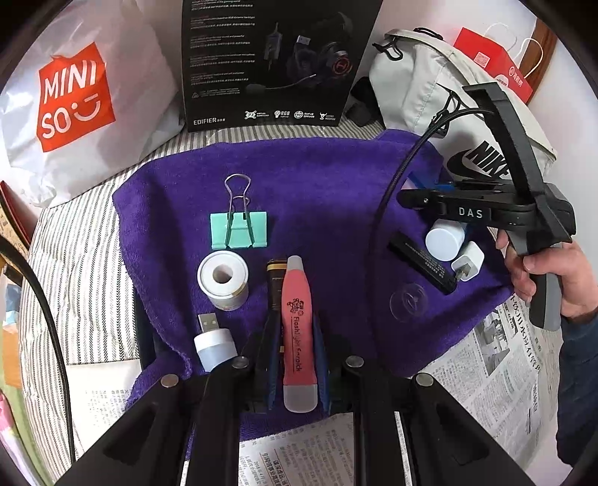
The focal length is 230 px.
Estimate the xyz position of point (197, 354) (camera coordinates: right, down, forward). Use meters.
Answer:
(-0.060, 0.058, 0.123)

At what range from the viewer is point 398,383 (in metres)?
0.070

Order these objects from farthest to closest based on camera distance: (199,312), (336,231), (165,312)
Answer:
1. (336,231)
2. (199,312)
3. (165,312)

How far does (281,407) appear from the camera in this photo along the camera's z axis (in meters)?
0.109

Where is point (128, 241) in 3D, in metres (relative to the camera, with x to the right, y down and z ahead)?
(-0.110, -0.012, 0.122)

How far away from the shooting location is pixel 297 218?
190 mm

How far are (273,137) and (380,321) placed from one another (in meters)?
0.232

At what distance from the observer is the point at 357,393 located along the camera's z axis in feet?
0.215

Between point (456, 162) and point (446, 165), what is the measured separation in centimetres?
1.8

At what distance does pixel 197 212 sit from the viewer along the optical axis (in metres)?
0.175

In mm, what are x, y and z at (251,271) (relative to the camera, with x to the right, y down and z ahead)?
(-32, 9, 162)

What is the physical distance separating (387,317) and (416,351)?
0.038 m

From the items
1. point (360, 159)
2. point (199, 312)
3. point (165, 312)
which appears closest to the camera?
point (165, 312)

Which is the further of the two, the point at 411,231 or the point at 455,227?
the point at 411,231

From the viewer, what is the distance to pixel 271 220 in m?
0.185

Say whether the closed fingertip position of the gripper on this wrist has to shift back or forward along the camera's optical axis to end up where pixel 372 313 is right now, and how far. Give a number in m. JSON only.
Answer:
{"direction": "forward", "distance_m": 0.031}

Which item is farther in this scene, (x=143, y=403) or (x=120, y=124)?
(x=120, y=124)

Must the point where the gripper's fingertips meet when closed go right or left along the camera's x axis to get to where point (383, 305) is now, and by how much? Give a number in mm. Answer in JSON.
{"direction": "right", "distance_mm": 68}

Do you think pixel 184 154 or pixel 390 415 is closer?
pixel 390 415

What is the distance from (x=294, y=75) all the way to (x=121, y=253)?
253 millimetres

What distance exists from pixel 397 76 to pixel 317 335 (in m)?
0.339

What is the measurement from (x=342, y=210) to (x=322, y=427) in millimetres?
178

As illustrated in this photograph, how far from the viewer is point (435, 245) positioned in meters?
0.190

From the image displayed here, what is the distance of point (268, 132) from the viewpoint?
0.257 metres

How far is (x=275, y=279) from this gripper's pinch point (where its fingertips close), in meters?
0.033

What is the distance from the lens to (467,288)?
7.41 inches

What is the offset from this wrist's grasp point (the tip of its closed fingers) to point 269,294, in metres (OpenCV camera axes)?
(-0.017, -0.012, 0.018)
